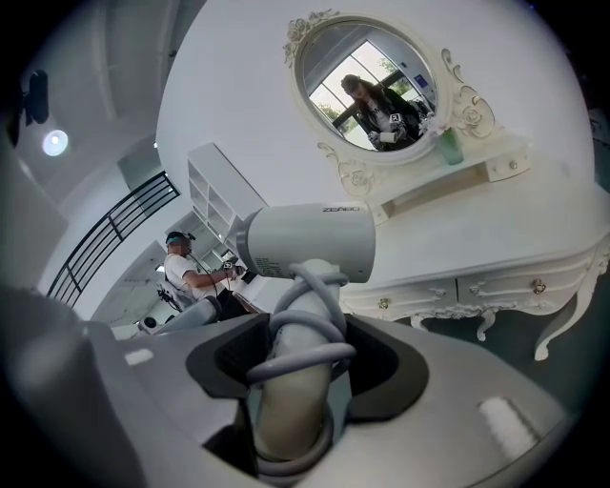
(1) Of the spot at (x=285, y=329) and the spot at (x=259, y=242), is the latter farther from the camera?
Solution: yes
(2) Could you work out the distance between the spot at (x=253, y=160) and the spot at (x=318, y=234)?
Solution: 98.9 cm
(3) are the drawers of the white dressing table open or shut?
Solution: they're shut
(4) How far is the spot at (x=285, y=329) located from the hair dryer located at (x=305, y=242)?
Solution: 6.2 cm
(5) Looking at this photo, is the hair dryer located at (x=305, y=242) farther from the camera than the spot at (x=391, y=185)?
Solution: no
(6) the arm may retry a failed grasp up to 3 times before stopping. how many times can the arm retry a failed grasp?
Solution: up to 3 times
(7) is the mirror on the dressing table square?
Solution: no, the mirror is oval.
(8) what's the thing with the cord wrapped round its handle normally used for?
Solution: it's a hair dryer, used for drying wet hair.
